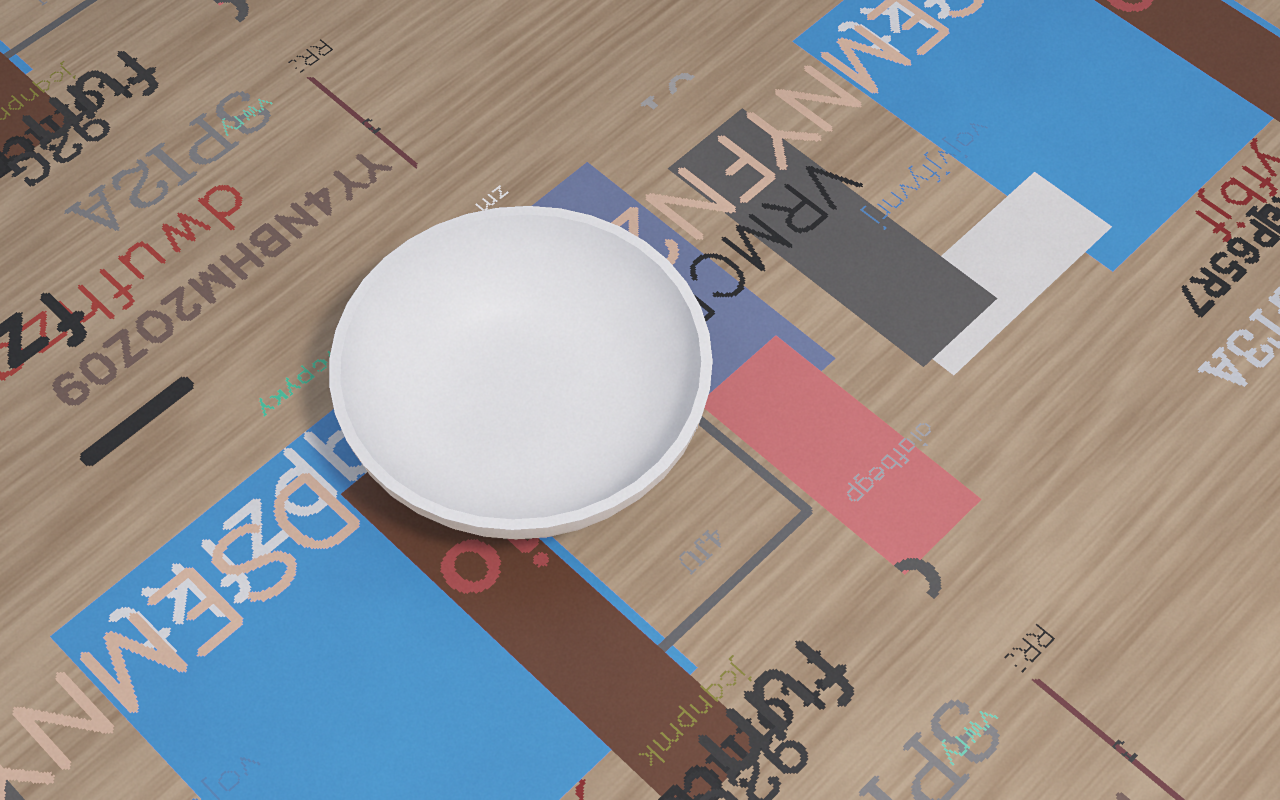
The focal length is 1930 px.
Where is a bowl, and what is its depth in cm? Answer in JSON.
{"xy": [521, 371], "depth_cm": 54.8}
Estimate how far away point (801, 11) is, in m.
0.62
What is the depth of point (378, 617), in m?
0.51
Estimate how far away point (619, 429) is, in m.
0.54
